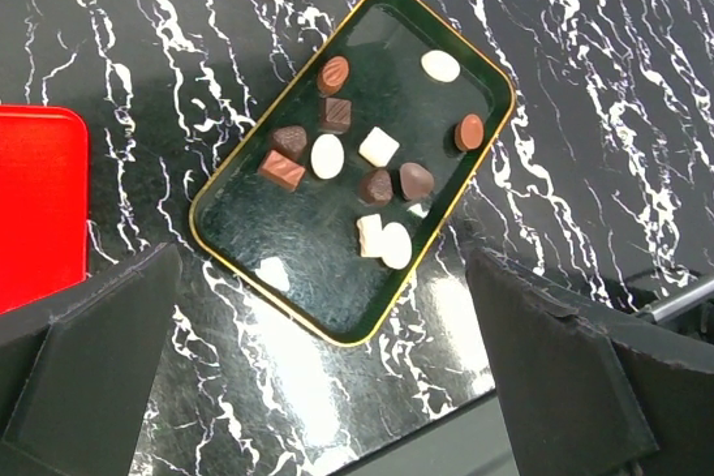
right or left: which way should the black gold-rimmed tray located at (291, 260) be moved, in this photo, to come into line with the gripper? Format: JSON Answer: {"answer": "right"}
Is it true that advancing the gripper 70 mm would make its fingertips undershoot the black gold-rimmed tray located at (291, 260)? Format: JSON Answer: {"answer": true}
